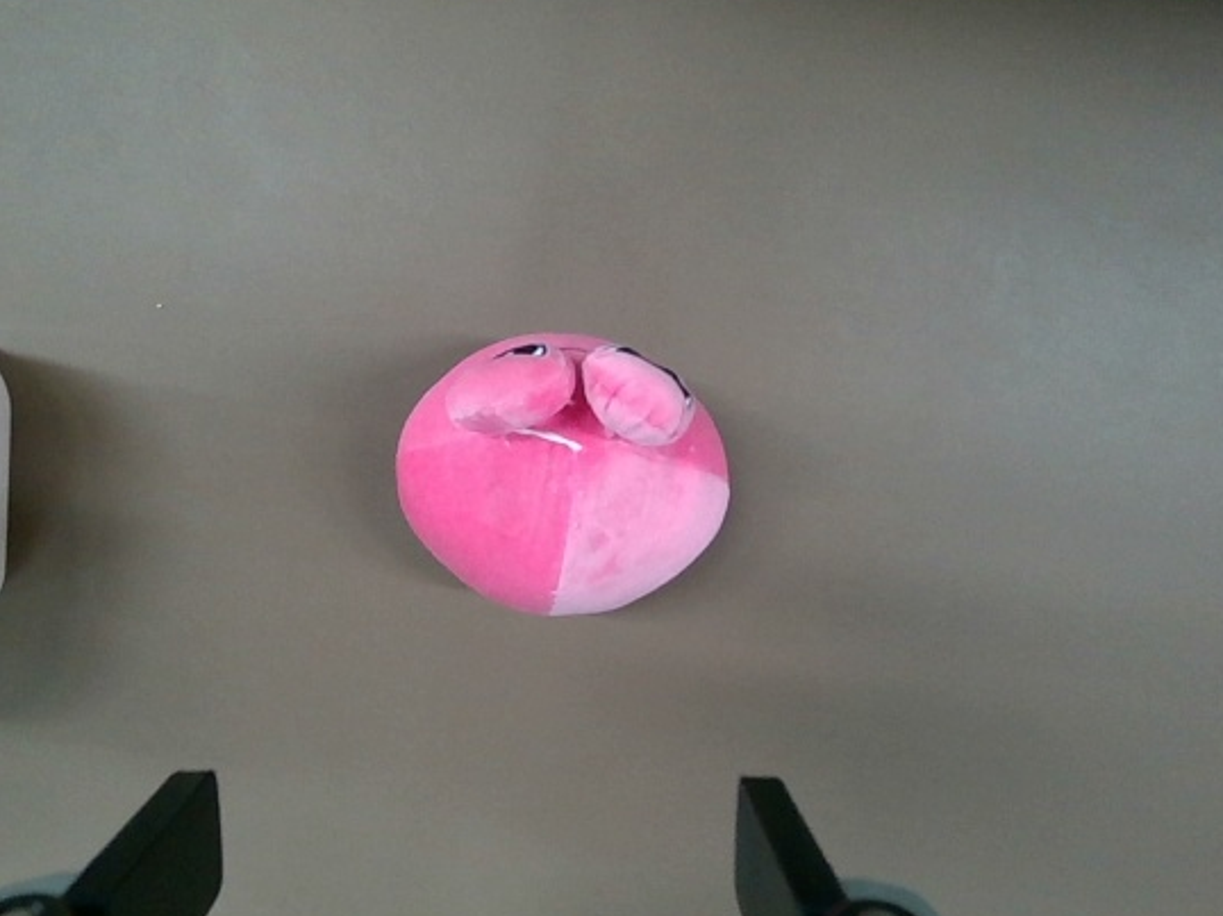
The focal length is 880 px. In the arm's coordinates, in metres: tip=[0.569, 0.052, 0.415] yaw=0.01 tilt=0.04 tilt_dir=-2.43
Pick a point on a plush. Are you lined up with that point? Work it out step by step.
Plush: at (558, 464)
Going straight down, the gripper lands at: (538, 520)
Error right in the picture ≈ 0.009 m
Error up in the picture ≈ 0.028 m
Picture right, in the arm's axes = (cos(yaw), sin(yaw)) = (cos(0.01), sin(0.01)) = (1.000, 0.010)
Picture up, in the arm's axes = (-sin(yaw), cos(yaw)) = (-0.010, 1.000)
Move = error right × picture right + error up × picture up = 0.009 × (1.000, 0.010) + 0.028 × (-0.010, 1.000) = (0.009, 0.028) m
New position = tip + move = (0.569, 0.052) + (0.009, 0.028) = (0.578, 0.080) m
Length of the move = √(0.009² + 0.028²) = 0.029 m
Lined up (within 0.02 m)? 0.029 ≥ 0.02, so no
